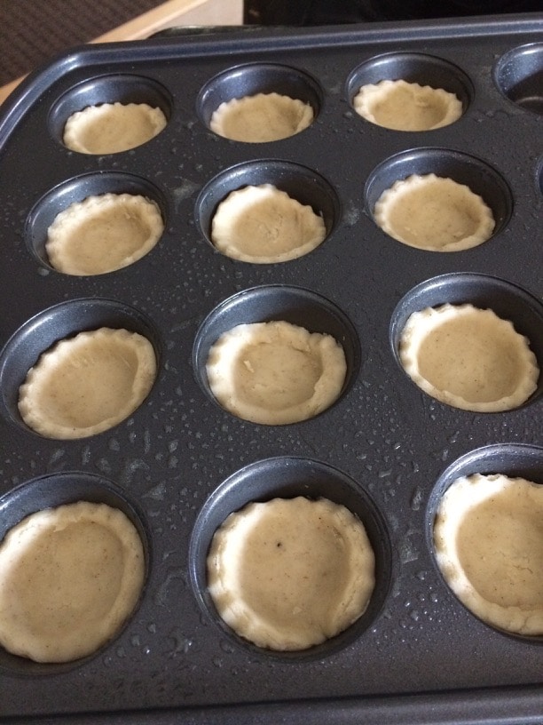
**Question:** Compute the depth of the dough pressed into cup at pixel (290,571) in camera coordinates. No need to be exact.
**Answer:** Around 0.24 meters.

**Question:** Tell me how wide the muffin tin cup at pixel (290,487) is. No need to be exact.
**Answer:** Around 0.05 meters.

**Question:** Next, the distance between the muffin tin cup at pixel (290,487) and the dough pressed into cup at pixel (290,571). No need to be exact.
**Answer:** Around 0.02 meters.

**Question:** Width across the dough pressed into cup at pixel (290,571), please. No need to be exact.
**Answer:** Around 0.04 meters.

